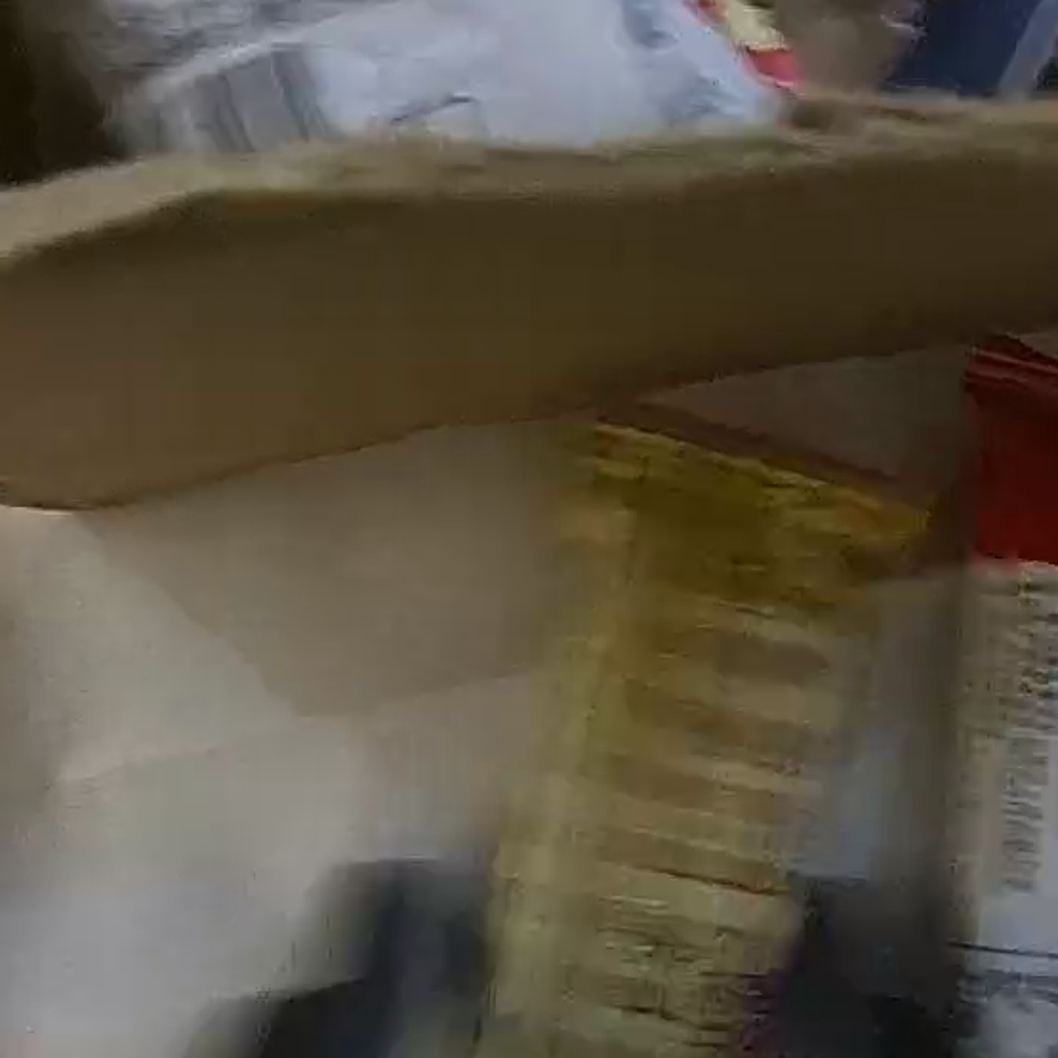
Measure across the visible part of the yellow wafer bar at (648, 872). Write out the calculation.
Physical size ≈ 3.0 cm
Endpoints: (501, 831), (795, 914)
Size in the image = √((795 - 501)² + (914 - 831)²) = 305 px
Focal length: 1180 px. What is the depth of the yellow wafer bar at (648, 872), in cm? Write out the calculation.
Distance = focal length · physical size / size in the image = 1180 · 3.0 / 305 = 11.6 cm
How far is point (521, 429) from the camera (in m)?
0.13
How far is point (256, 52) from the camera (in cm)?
7.9
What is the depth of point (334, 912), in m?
0.12
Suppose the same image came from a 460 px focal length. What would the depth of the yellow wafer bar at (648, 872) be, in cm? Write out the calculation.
Distance = focal length · physical size / size in the image = 460 · 3.0 / 305 = 4.5 cm
